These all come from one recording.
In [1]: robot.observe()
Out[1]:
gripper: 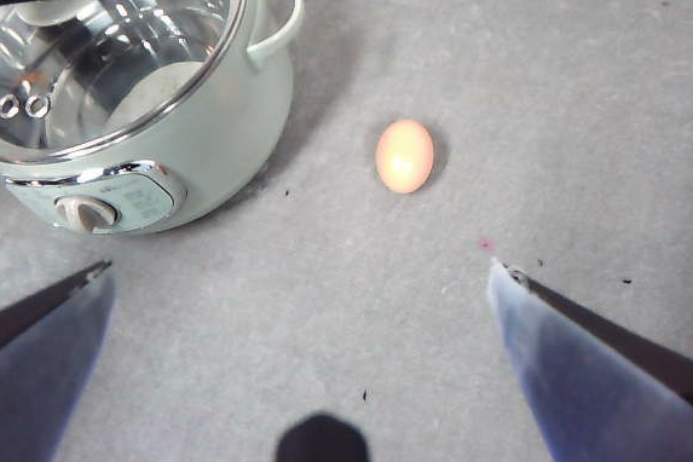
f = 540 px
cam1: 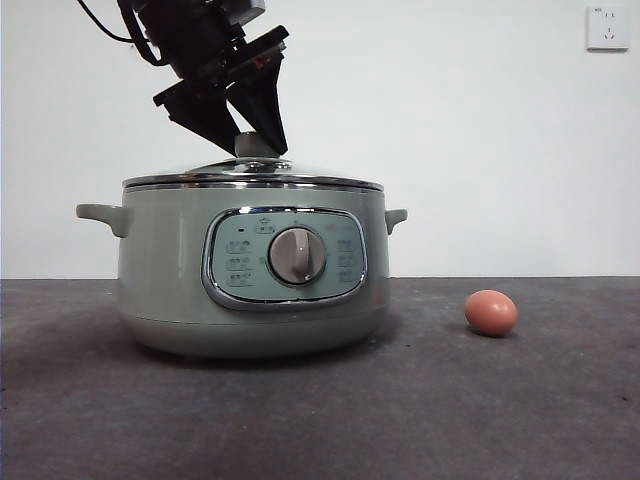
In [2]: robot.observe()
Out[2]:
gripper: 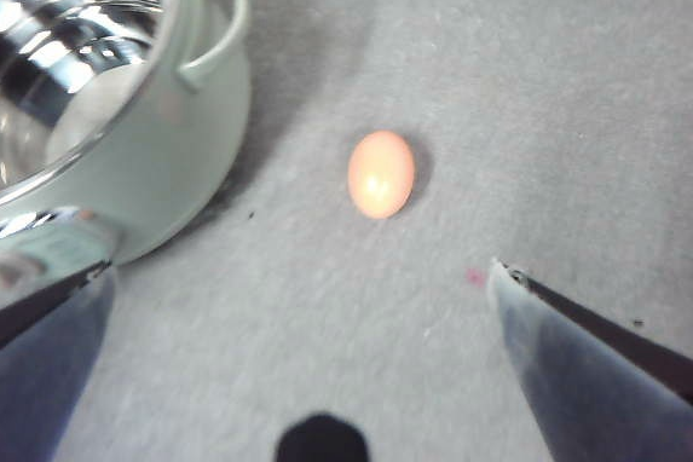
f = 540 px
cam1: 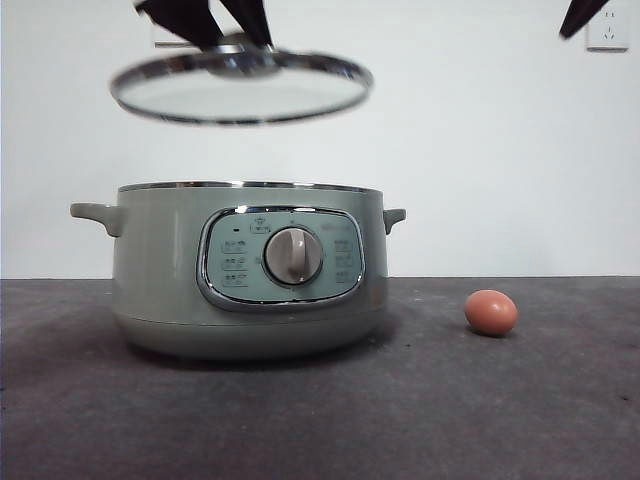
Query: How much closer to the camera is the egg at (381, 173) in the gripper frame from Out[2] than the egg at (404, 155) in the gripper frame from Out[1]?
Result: 5.4 centimeters
